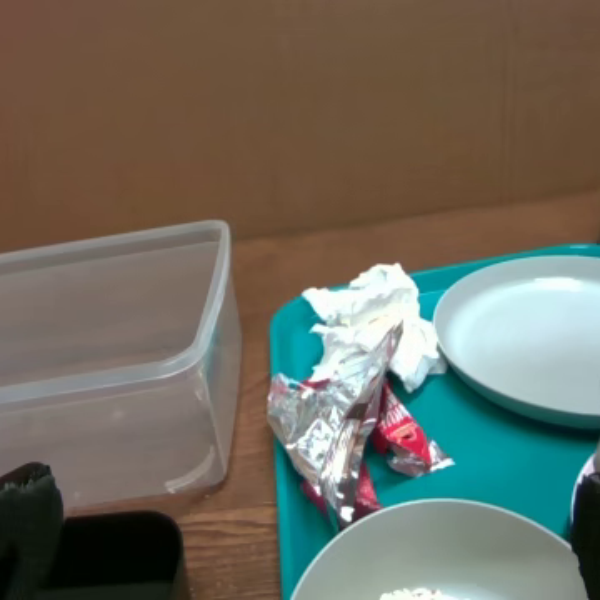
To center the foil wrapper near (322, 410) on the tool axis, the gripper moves 0.3 cm to the right and 10.7 cm down.
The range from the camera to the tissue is 36.6 cm.
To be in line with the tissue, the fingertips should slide 3.0 cm to the right.
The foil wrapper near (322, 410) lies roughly 19.5 cm from the fingertips.
